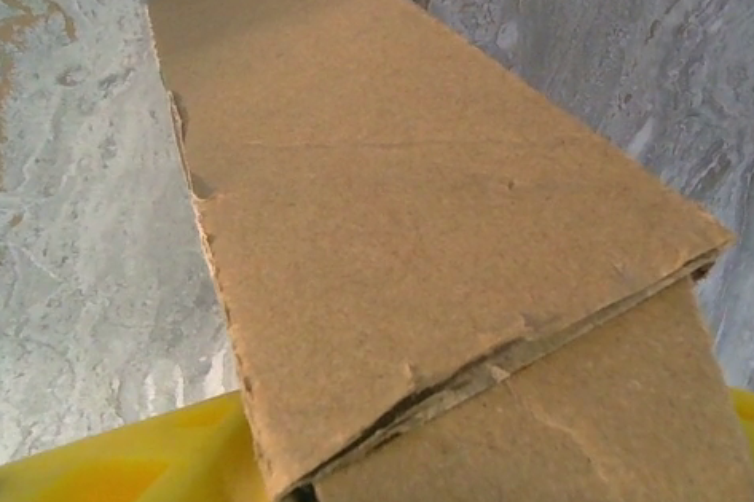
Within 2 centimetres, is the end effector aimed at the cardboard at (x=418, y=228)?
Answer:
No
